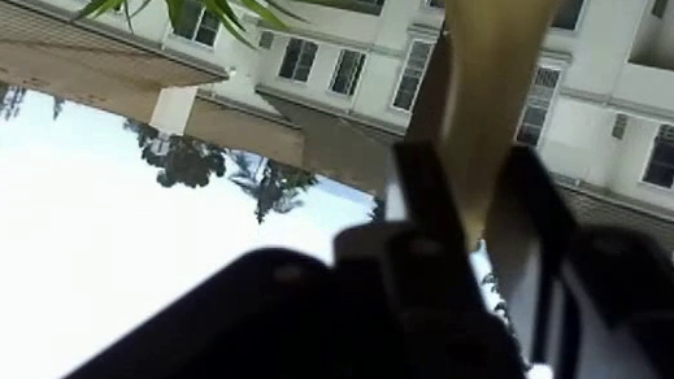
measured depth of the spot at pixel (482, 70): 15.2 cm.
measured depth of the spot at pixel (442, 342): 10.1 cm.
measured depth of the spot at pixel (500, 191): 15.9 cm.
measured depth of the spot at pixel (170, 261): 187.5 cm.
measured depth of the spot at pixel (448, 205): 14.3 cm.
measured depth of the spot at pixel (570, 282): 12.5 cm.
distance from camera to the spot at pixel (96, 232): 185.6 cm.
distance the spot at pixel (96, 232) to the spot at pixel (442, 342): 182.1 cm.
